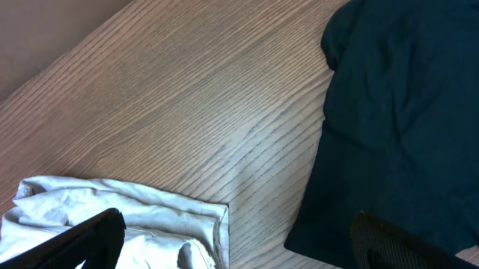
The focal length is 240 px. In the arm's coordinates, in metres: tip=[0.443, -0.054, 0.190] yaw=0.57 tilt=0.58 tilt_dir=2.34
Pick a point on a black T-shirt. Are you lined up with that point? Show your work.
Black T-shirt: pixel (397, 167)
Going straight down, the gripper lands at: (260, 185)
Error right in the picture ≈ 0.147 m
Error up in the picture ≈ 0.021 m
Picture right, in the arm's axes = (cos(yaw), sin(yaw)) = (cos(0.57), sin(0.57)) = (0.842, 0.540)
Picture up, in the arm's axes = (-sin(yaw), cos(yaw)) = (-0.540, 0.842)
Move = error right * picture right + error up * picture up = 0.147 * (0.842, 0.540) + 0.021 * (-0.540, 0.842) = (0.112, 0.097) m
New position = tip + move = (0.443, -0.054) + (0.112, 0.097) = (0.555, 0.043) m
Length of the move = sqrt(0.112^2 + 0.097^2) = 0.148 m
Lined up (within 0.02 m)? 0.148 >= 0.02, so no
